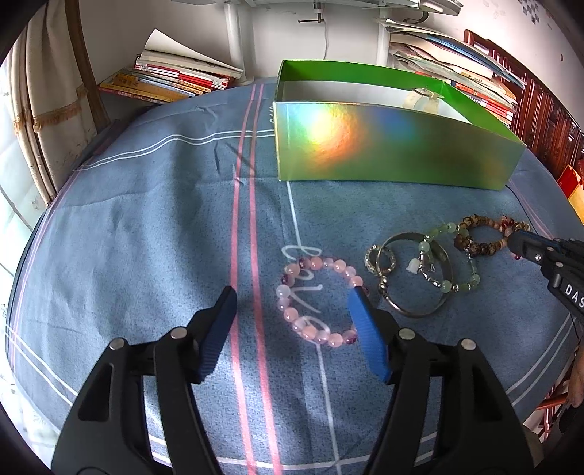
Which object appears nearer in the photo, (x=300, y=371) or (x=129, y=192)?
(x=300, y=371)

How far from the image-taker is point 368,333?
0.084 meters

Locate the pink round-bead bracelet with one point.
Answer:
[318,301]

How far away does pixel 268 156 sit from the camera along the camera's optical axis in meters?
0.222

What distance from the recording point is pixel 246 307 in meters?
0.127

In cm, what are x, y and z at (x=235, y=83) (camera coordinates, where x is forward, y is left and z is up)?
(39.3, 12.0, 31.7)

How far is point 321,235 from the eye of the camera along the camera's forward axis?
0.159 meters

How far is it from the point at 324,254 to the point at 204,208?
0.347ft

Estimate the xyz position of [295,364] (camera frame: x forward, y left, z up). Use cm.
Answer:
(10.6, -0.2, -7.1)

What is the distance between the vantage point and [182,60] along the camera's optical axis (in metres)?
0.290

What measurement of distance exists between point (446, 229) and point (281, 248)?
135 millimetres

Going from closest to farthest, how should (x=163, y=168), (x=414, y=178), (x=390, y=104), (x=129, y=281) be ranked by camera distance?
(x=129, y=281), (x=414, y=178), (x=163, y=168), (x=390, y=104)

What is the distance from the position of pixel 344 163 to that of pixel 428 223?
8.7 centimetres

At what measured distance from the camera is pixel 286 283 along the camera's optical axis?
0.137m

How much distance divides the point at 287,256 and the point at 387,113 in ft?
0.410

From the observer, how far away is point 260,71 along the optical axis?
47.2 centimetres

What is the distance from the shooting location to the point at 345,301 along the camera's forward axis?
0.423 ft

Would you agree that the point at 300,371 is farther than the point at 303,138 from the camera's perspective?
No
